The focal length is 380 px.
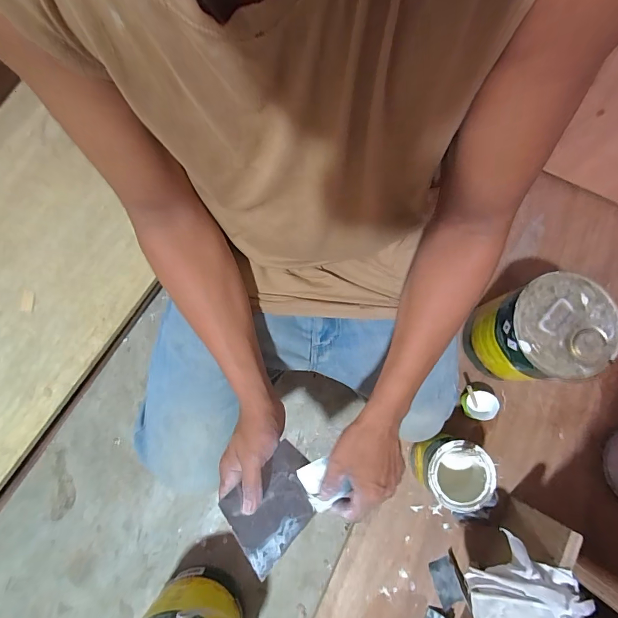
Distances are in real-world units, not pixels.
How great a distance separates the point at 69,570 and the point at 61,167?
2.492 ft

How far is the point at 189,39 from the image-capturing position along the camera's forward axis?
21.7 centimetres

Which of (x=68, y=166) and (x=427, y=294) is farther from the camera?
(x=68, y=166)

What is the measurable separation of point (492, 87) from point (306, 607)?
0.815 metres

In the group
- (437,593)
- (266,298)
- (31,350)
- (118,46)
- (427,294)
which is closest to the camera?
(118,46)

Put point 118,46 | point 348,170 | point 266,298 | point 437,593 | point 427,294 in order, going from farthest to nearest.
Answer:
point 437,593, point 266,298, point 427,294, point 348,170, point 118,46

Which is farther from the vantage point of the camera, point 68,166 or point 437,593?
point 68,166

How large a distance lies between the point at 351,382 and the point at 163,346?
263 mm

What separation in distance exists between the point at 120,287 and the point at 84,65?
1.834ft

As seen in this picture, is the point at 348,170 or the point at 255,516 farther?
the point at 255,516

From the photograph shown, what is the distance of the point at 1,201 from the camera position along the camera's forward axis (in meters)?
0.762

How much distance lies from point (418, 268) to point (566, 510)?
62.2 cm

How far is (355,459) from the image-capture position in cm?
39.8

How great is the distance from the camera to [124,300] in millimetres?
732

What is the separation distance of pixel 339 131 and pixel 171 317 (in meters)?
0.315

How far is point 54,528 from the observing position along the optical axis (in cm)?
70.3

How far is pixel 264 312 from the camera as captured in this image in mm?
482

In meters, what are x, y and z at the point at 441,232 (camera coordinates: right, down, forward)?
(0.132, -0.076, 0.371)

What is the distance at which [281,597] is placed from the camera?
26.61 inches

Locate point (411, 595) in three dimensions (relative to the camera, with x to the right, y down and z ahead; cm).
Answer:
(18.5, 51.4, 65.5)

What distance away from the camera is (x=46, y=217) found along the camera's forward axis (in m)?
0.766

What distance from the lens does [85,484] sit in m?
0.723

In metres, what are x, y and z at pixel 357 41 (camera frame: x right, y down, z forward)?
(0.026, -0.141, 0.202)
